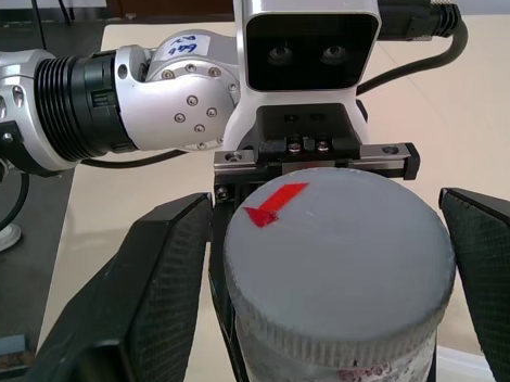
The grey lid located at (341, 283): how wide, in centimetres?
4.5 cm

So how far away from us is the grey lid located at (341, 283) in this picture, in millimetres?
81 mm

